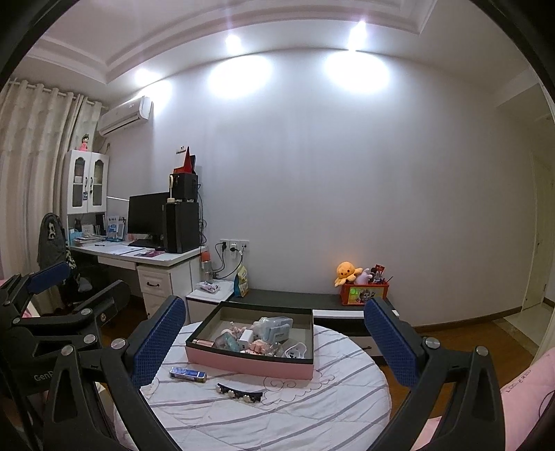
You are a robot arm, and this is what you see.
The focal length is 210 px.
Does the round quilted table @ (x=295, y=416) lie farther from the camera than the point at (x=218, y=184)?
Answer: no
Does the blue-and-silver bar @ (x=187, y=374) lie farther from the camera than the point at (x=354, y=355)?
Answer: no
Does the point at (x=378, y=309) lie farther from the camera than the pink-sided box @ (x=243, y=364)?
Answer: no
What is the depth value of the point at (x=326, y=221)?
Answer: 1486 millimetres
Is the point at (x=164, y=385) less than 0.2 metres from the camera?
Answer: no
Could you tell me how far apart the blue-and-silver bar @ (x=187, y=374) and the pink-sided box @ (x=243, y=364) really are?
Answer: 116 millimetres
